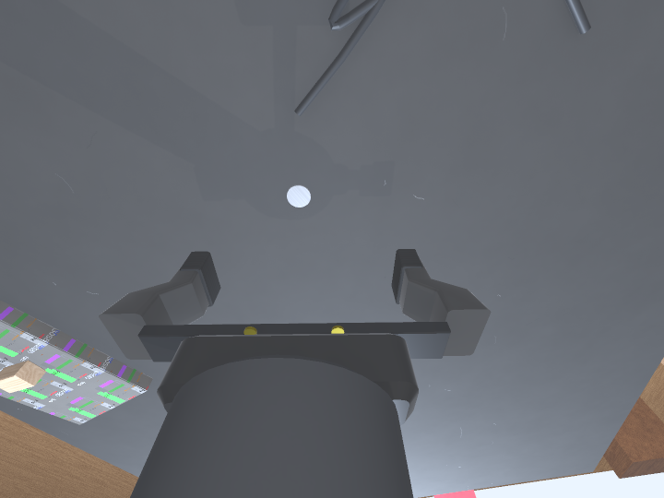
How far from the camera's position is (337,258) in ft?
0.996

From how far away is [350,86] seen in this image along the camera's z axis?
0.212m

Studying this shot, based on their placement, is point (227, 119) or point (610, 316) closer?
point (227, 119)

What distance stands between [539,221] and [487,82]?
151mm

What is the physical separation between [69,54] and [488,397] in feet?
2.119

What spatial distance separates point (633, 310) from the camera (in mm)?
372

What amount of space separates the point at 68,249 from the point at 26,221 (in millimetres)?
38

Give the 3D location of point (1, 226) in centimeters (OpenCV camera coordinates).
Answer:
(-30.1, -2.1, 26.6)

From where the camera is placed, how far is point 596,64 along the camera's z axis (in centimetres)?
21.1

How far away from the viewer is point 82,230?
10.69 inches

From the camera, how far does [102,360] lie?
0.372m

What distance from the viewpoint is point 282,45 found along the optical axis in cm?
19.6

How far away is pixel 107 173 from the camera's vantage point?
0.242 meters

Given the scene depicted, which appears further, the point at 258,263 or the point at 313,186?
the point at 258,263

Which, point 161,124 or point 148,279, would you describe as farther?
point 148,279

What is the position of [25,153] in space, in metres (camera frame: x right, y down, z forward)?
(-0.242, -0.075, 0.230)

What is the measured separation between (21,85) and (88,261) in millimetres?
157
